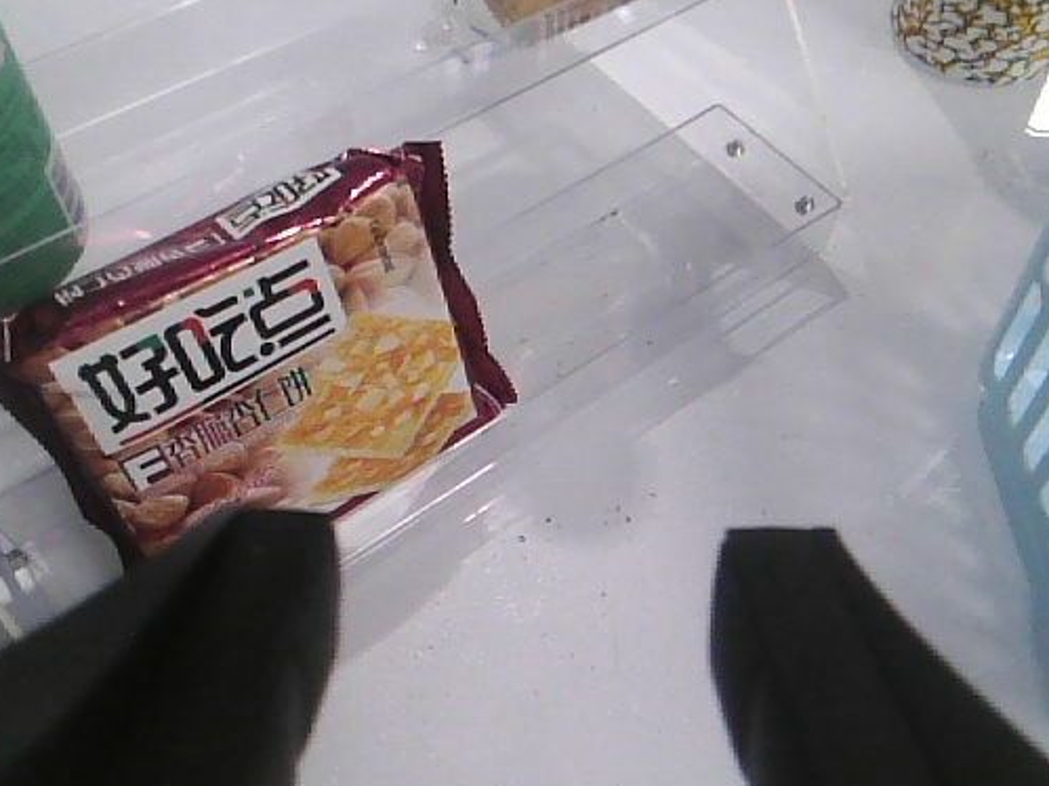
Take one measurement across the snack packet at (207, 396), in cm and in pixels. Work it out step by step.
Real size ≈ 13.5 cm
Endpoints: (62, 467), (459, 275)
Size in pixels = √((459 − 62)² + (467 − 275)²) = 441 px
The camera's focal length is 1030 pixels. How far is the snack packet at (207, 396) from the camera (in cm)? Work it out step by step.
Distance = focal length × real size / size in pixels = 1030 × 13.5 / 441 = 31.5 cm
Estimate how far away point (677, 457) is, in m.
0.407
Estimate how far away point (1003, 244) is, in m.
0.475
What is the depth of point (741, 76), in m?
0.538
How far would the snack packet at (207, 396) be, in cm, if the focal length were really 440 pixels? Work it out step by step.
Distance = focal length × real size / size in pixels = 440 × 13.5 / 441 = 13.5 cm
